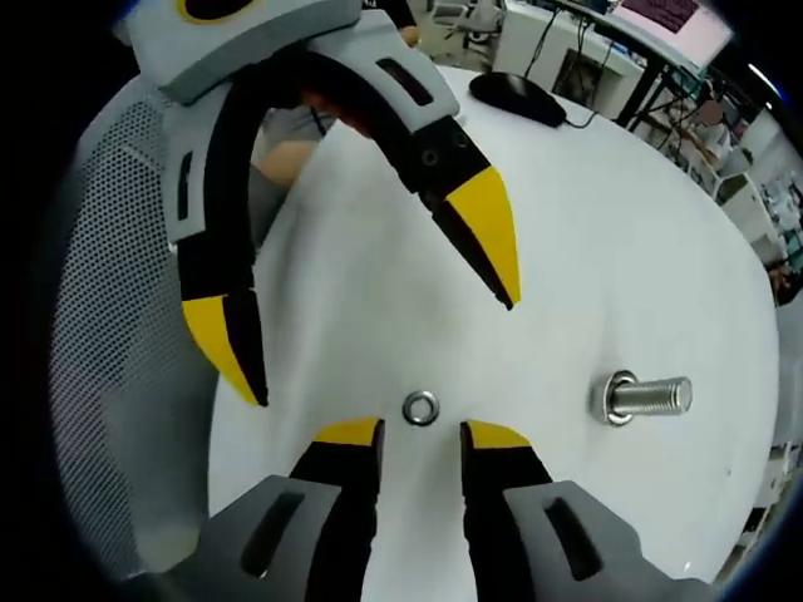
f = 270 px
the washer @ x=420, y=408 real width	2.0cm
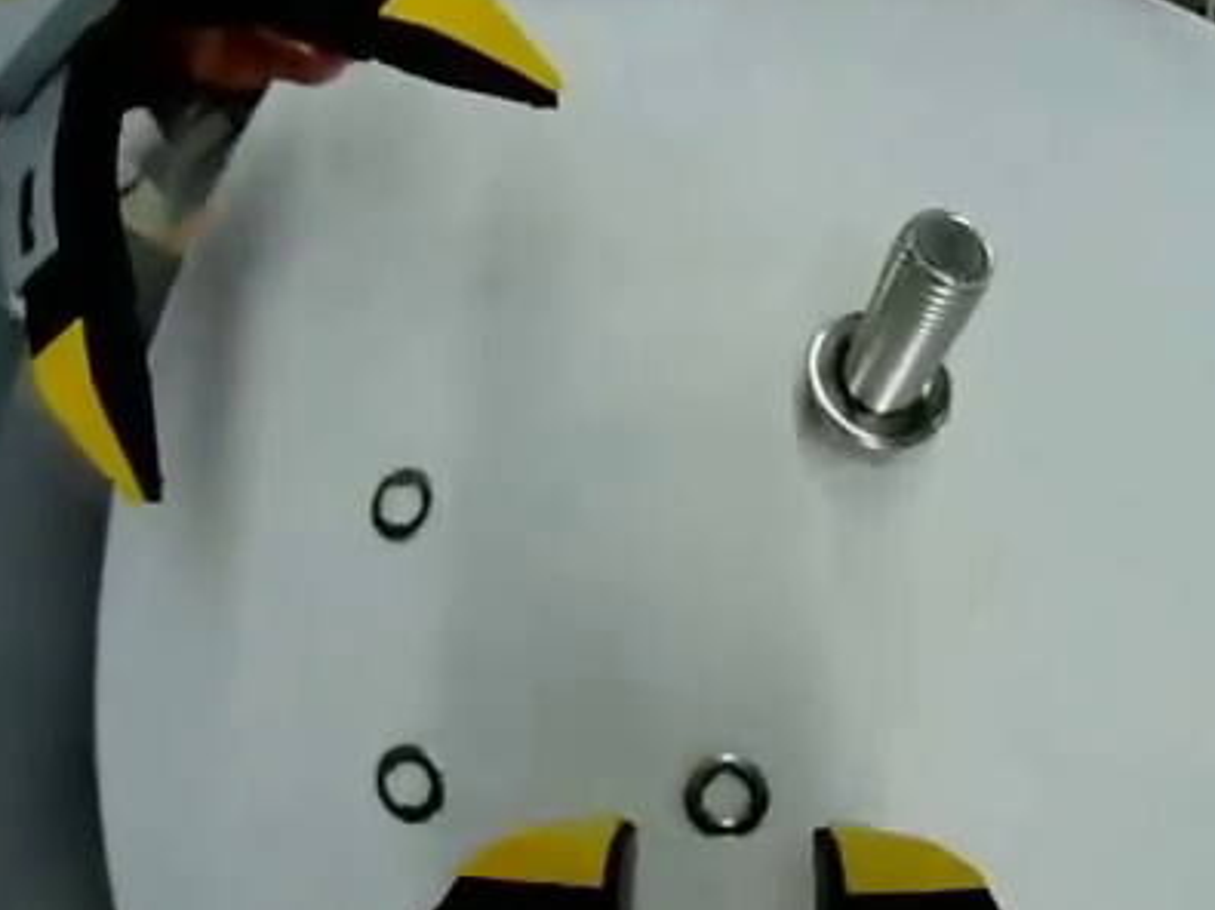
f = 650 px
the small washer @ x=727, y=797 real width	1.9cm
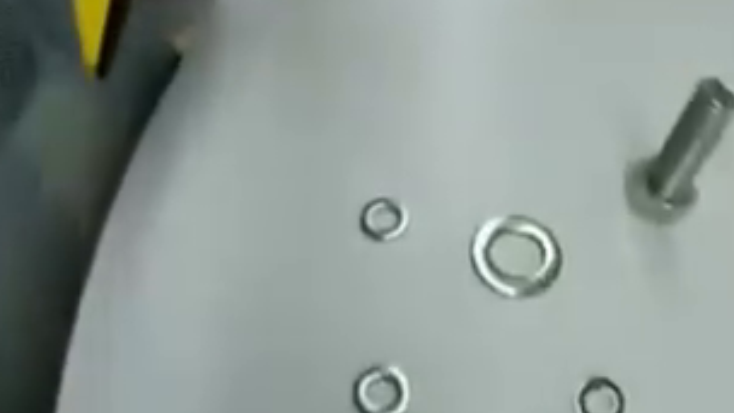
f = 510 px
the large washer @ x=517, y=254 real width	3.6cm
